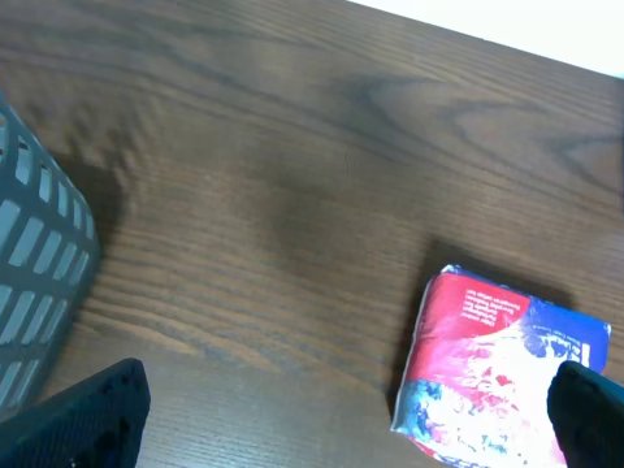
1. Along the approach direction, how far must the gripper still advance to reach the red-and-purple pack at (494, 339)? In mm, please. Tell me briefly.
About 151 mm along the axis.
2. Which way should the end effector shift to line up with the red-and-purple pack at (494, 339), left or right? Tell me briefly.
Easy: right.
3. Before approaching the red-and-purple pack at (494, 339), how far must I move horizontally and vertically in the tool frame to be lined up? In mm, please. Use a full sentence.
The gripper should go 98 mm to the right and 114 mm down.
